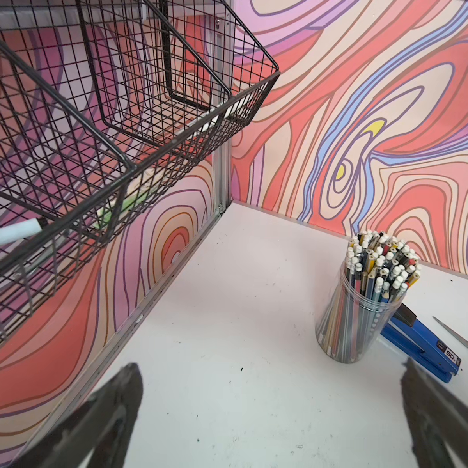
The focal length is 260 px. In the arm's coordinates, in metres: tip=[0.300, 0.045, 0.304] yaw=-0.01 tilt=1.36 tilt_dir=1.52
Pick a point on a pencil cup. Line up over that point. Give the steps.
Pencil cup: at (356, 316)
Spot straight below the gripper: below the image
Gap right in the image ≈ 0.142 m
Gap up in the image ≈ 0.155 m
Image right, in the arm's axes = (cos(yaw), sin(yaw)) = (cos(-0.01), sin(-0.01)) = (1.000, -0.010)
Image up, in the arm's axes = (-sin(yaw), cos(yaw)) = (0.010, 1.000)
Move = gap right · image right + gap up · image up = 0.142 · (1.000, -0.010) + 0.155 · (0.010, 1.000) = (0.144, 0.154) m
New position = tip + move = (0.300, 0.045) + (0.144, 0.154) = (0.444, 0.199) m
Length of the move = √(0.144² + 0.154²) = 0.211 m
Lined up before moving (within 0.02 m)? 0.211 ≥ 0.02, so no
